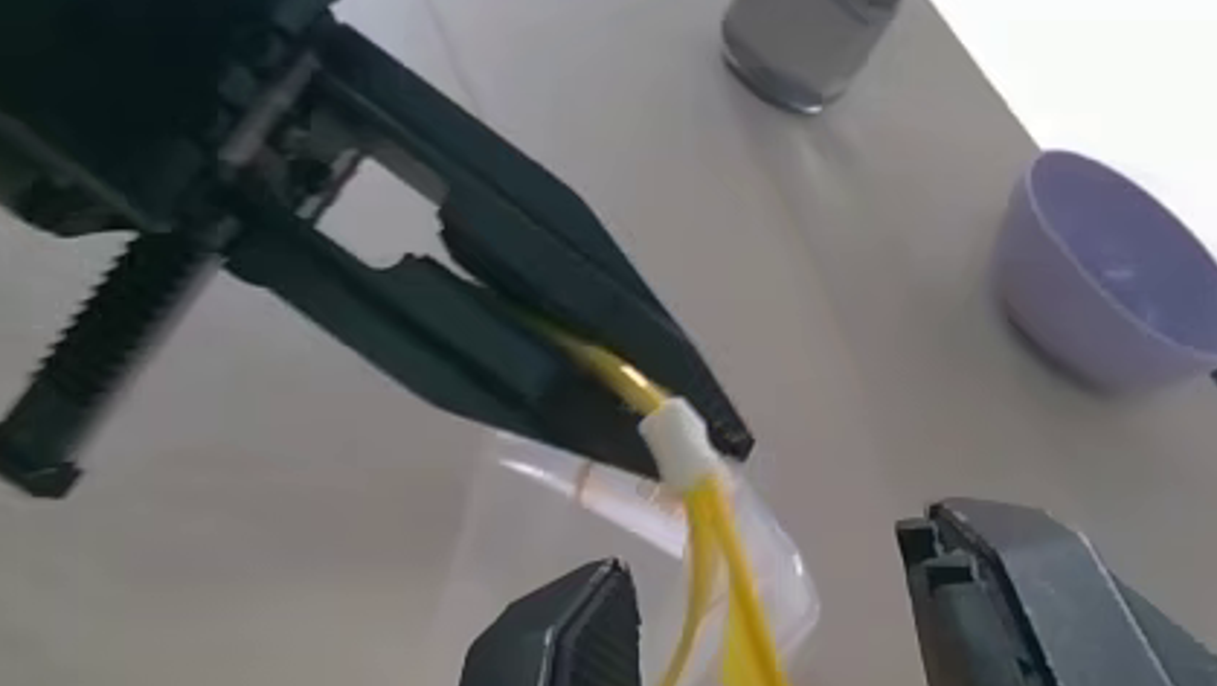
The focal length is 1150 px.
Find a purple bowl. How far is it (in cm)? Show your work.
Pixel: (1084, 297)
Edges: (1014, 190), (1197, 373)
Apparent size = sqrt((1197 - 1014)**2 + (373 - 190)**2) = 259 px
Actual size ~ 12.3 cm
Distance = focal length * actual size / apparent size = 1150 * 12.3 / 259 = 54.6 cm
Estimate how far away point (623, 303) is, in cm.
14.8
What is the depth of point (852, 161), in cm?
58.9
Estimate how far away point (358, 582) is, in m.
0.294
